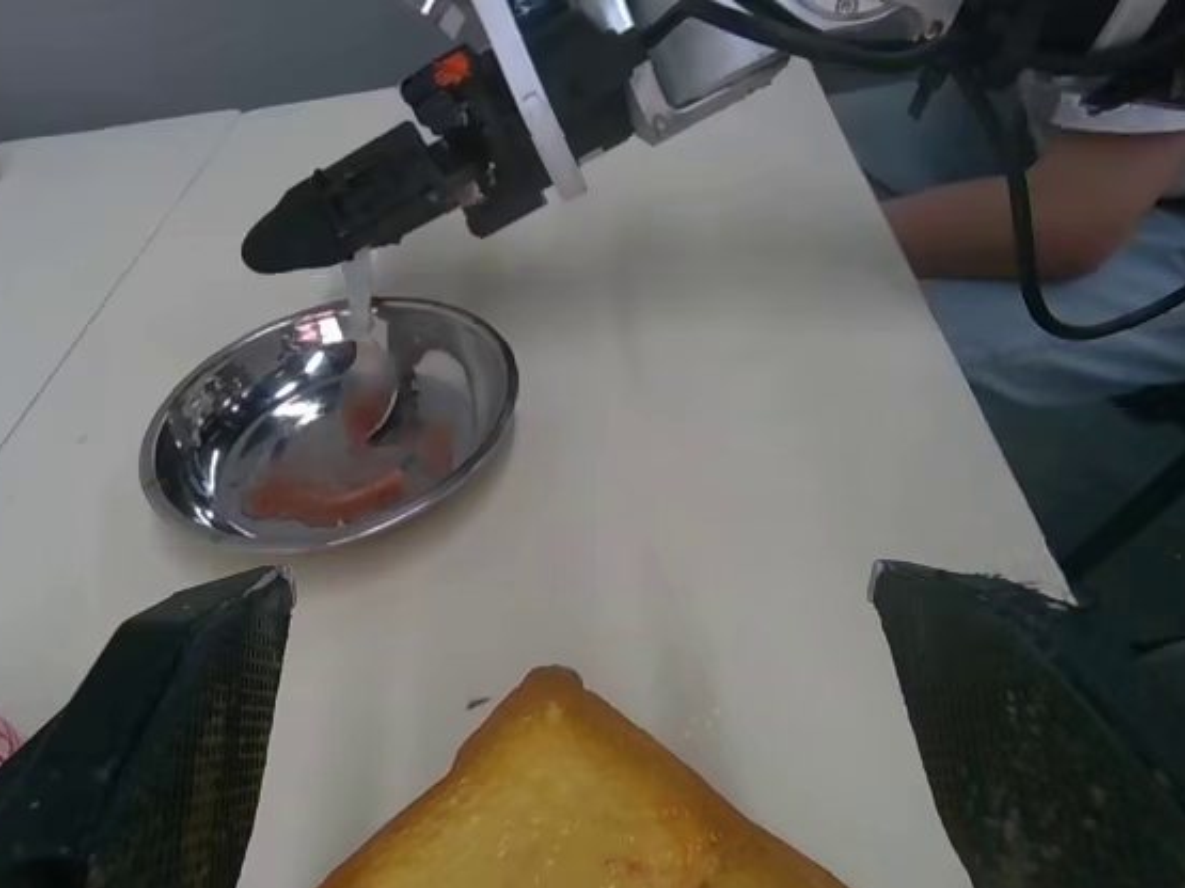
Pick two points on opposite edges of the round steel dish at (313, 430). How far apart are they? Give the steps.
Actual size ~ 13.5 cm
Endpoints: (144, 487), (513, 364)
Apparent size = sqrt((513 - 144)**2 + (487 - 364)**2) = 389 px
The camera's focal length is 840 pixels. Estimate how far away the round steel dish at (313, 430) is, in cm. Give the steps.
Depth = focal length * actual size / apparent size = 840 * 13.5 / 389 = 29.2 cm
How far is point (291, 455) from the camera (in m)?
0.318
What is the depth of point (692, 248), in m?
0.382
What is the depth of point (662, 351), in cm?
33.0
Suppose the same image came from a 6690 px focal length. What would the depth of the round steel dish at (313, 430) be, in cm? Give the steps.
Depth = focal length * actual size / apparent size = 6690 * 13.5 / 389 = 232.2 cm
